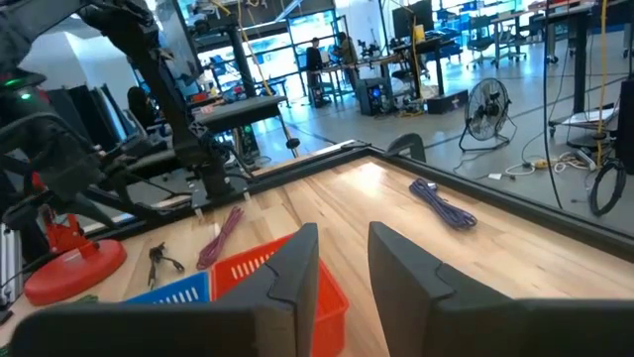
Compute the displacement from the fingertips to the red basket at pixel (232, 269) in the end-effector frame. (Unit: mm)

Left: 107 millimeters, down: 173 millimeters, forward: 220 millimeters.

Compute the displacement from the fingertips to the blue basket at pixel (188, 291) in the end-effector frame. (Unit: mm)

Left: 149 millimeters, down: 182 millimeters, forward: 192 millimeters.

